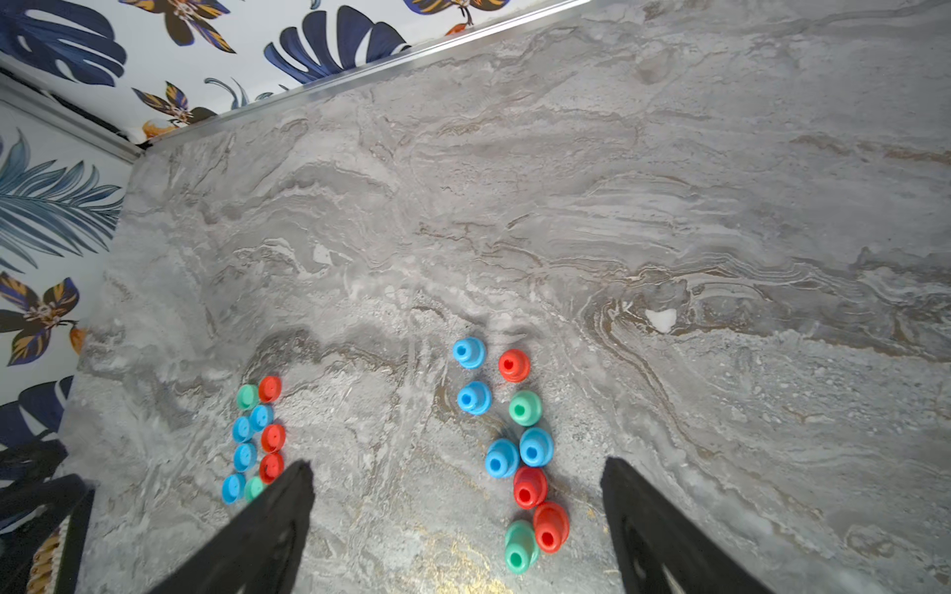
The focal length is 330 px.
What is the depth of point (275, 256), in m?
0.422
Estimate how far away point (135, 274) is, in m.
0.510
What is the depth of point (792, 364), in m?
0.231
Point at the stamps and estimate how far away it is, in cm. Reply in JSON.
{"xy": [501, 456], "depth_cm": 24.6}
